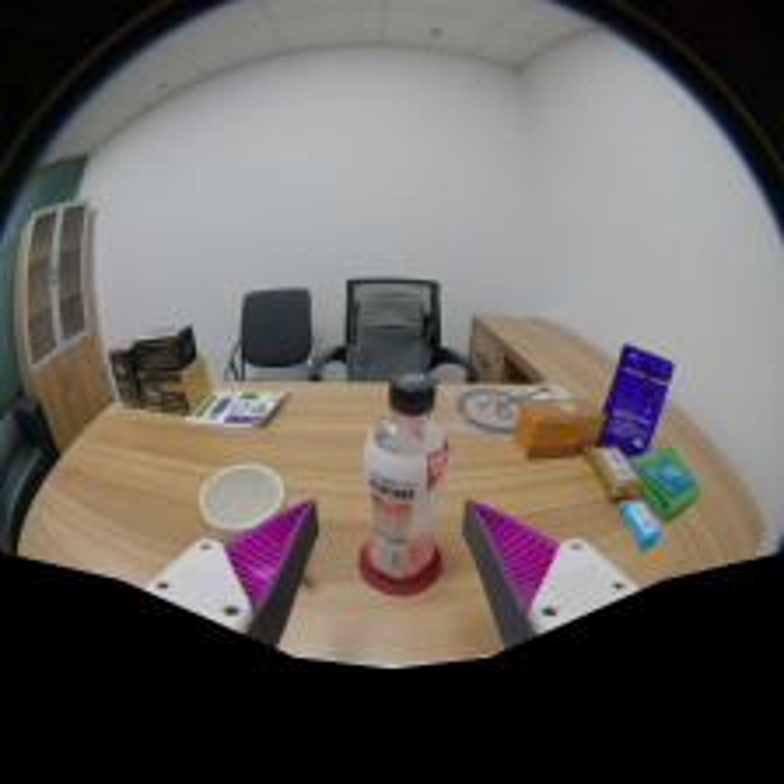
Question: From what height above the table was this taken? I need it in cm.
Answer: 29.6

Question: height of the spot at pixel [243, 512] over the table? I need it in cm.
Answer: 3.8

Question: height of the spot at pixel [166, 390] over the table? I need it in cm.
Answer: 5.8

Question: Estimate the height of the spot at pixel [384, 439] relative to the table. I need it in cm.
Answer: 17.5

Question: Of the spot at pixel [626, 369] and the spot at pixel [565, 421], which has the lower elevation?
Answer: spot at pixel [565, 421]

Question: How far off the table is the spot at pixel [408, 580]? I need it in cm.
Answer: 0.0

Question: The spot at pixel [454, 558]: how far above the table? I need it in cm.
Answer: 0.0

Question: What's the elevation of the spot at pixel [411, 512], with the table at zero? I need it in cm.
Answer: 12.1

